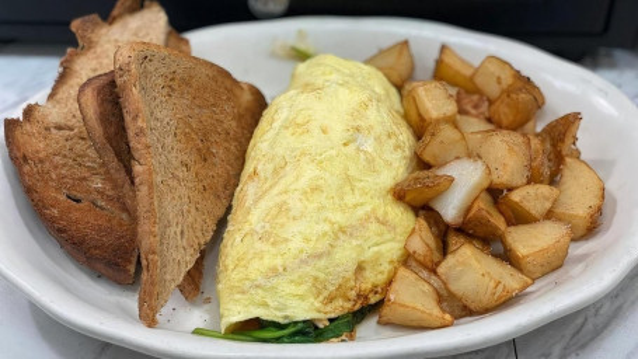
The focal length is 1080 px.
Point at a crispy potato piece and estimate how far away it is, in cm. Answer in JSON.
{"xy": [480, 278], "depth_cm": 47.2}
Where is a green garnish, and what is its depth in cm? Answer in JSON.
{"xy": [293, 330], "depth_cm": 47.0}
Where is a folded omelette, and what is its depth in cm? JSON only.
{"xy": [319, 198], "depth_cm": 47.8}
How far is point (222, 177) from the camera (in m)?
0.530
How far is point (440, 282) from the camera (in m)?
0.482
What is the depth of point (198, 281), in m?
0.512
